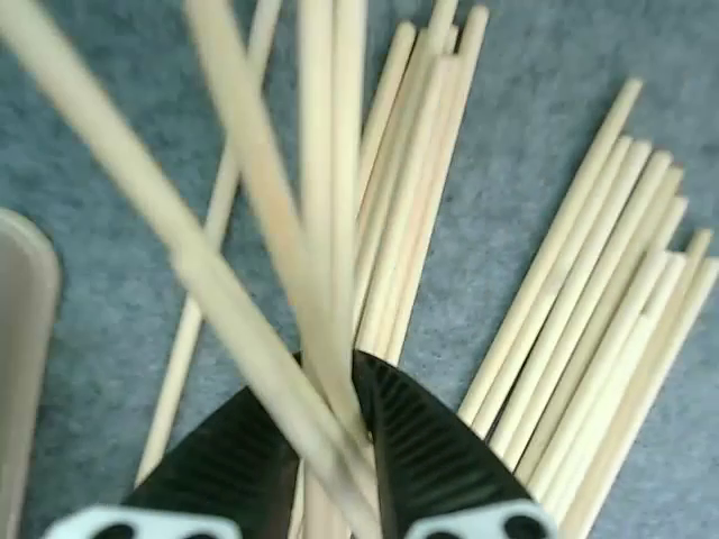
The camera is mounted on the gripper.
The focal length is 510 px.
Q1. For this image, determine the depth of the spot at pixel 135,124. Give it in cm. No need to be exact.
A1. Approximately 15cm.

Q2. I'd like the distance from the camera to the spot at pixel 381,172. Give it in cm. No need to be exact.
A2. Approximately 15cm.

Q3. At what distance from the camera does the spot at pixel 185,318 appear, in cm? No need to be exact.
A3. Approximately 15cm.

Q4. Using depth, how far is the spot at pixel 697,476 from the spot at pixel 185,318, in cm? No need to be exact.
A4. Approximately 18cm.

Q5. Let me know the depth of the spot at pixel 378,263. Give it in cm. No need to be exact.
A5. Approximately 15cm.

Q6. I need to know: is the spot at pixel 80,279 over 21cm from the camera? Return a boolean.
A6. False

